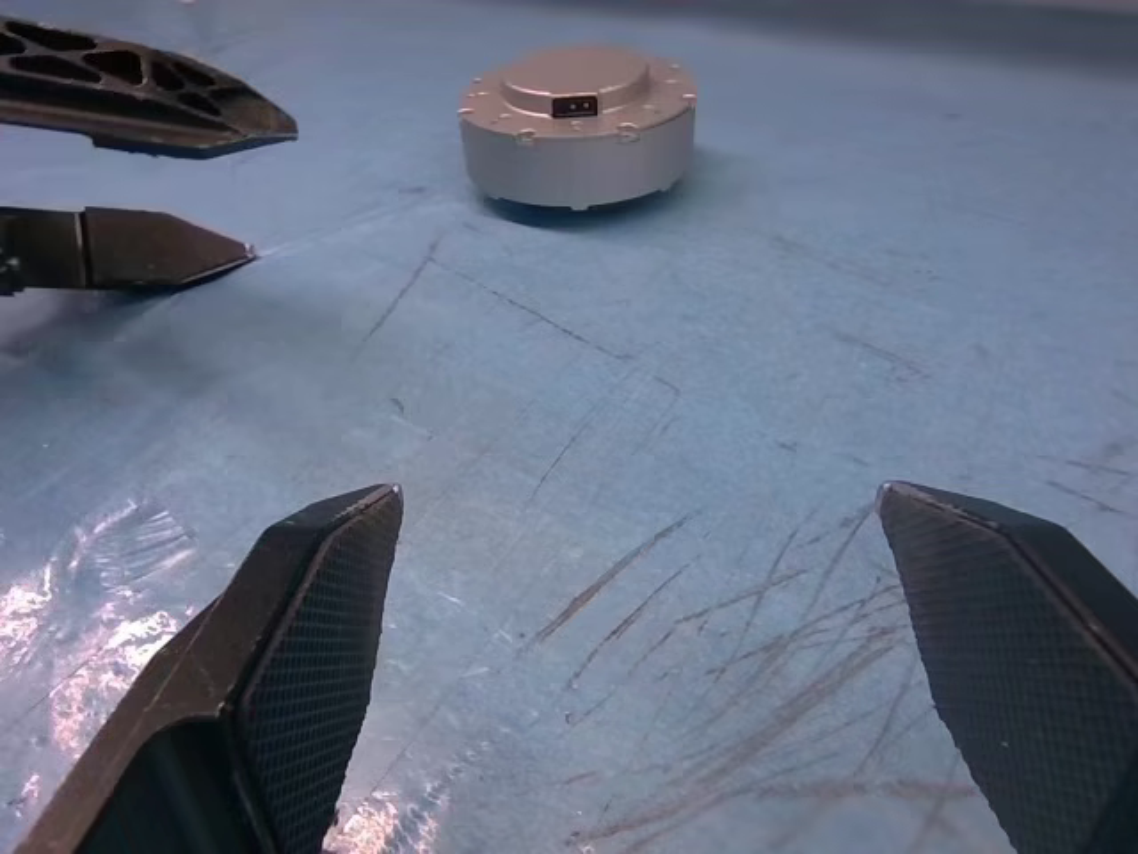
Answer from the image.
Prompt: How wide is the motor housing from the gripper's point of view?
(a) 8.8 cm (b) 5.2 cm
Response: a

Prompt: Next: the blue table or the motor housing, which is closer to the camera?
(a) the motor housing (b) the blue table
Response: b

